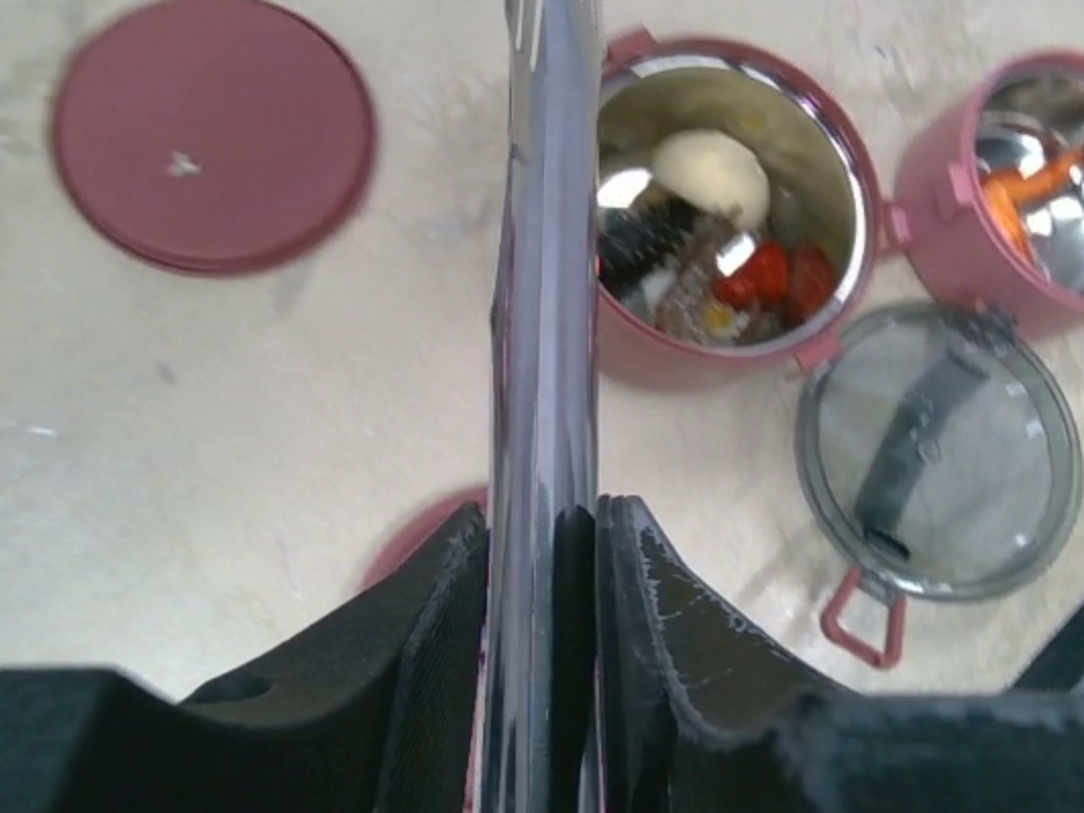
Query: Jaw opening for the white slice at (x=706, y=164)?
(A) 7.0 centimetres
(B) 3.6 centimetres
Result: (B) 3.6 centimetres
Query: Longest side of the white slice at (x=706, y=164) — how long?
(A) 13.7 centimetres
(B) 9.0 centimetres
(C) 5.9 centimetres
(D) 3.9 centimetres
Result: (C) 5.9 centimetres
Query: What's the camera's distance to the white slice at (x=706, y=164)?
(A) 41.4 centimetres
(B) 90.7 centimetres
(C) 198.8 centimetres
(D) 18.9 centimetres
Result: (A) 41.4 centimetres
